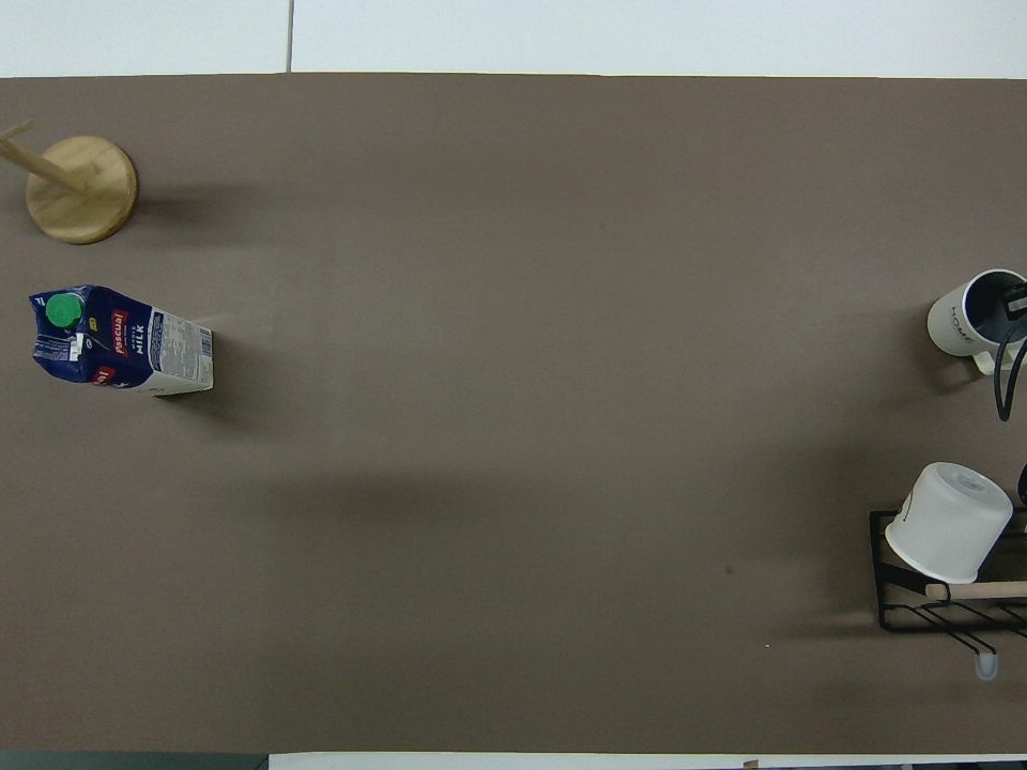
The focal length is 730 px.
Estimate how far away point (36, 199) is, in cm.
87.7
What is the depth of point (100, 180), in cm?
87.7
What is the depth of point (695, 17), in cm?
91.3
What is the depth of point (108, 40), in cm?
91.5
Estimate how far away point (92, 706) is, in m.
0.81
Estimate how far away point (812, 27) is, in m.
0.91
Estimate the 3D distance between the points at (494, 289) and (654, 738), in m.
0.54
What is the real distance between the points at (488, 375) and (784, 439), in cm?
35.1
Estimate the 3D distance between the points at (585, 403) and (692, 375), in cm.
12.9
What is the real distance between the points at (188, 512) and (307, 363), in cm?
21.6
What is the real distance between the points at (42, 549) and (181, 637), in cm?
19.8
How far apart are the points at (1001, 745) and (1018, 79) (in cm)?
78.1
